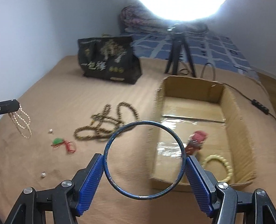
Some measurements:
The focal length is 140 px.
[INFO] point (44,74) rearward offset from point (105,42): 18.9 cm
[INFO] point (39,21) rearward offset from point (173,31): 11.3 cm
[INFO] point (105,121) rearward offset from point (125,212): 15.0 cm
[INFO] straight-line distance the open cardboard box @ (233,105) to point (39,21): 82.4 cm
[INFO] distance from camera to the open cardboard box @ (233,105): 27.1 cm
